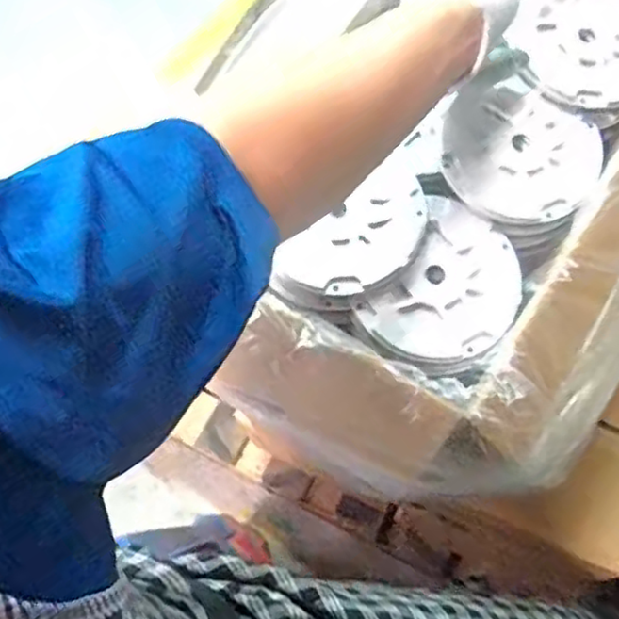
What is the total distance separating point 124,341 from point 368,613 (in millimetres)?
316

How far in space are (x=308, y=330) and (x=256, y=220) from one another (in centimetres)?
19.7

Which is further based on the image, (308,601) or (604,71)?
(604,71)

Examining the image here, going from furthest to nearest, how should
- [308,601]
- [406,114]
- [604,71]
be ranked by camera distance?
[604,71] > [308,601] > [406,114]

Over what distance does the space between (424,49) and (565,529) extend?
490mm

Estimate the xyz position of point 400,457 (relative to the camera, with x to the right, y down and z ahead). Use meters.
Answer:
(0.070, 0.114, 0.521)

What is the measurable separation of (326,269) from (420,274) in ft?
0.248

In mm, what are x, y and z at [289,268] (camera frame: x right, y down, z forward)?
(-15, -32, 538)

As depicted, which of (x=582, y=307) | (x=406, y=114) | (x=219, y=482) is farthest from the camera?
(x=219, y=482)

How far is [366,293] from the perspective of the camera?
1.760 ft

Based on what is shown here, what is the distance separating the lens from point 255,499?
48.52 inches

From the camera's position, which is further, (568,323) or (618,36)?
(618,36)

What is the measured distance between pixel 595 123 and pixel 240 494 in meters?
0.898

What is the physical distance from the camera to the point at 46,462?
0.208 meters

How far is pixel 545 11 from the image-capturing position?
1.927ft

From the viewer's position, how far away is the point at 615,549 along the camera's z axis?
0.636m

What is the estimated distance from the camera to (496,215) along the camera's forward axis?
1.817 ft

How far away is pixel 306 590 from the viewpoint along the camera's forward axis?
47.9cm

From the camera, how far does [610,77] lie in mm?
578

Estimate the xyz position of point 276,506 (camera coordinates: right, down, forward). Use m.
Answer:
(-0.059, 0.354, 1.225)

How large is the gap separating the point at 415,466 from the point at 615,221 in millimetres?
250

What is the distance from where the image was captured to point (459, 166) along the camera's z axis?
56.1cm

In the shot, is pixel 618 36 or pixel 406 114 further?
pixel 618 36
